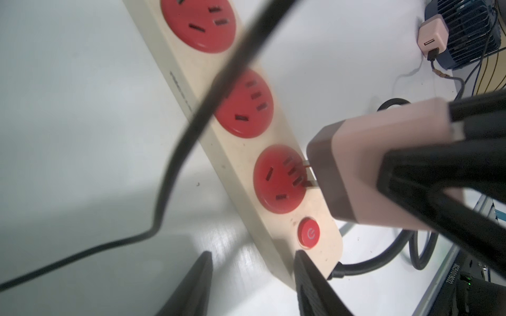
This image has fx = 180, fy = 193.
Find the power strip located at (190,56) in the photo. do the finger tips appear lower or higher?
In the photo, the finger tips appear lower than the power strip located at (190,56).
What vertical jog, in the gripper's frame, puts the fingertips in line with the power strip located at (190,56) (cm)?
You'd move 9.0 centimeters up.
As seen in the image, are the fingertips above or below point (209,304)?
In the image, the fingertips are above point (209,304).
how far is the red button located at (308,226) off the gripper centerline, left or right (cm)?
3.2 centimeters right or so.
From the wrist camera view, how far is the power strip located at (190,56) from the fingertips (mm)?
100 millimeters away.
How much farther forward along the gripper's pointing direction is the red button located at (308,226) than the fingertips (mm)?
Close to 12 millimeters.
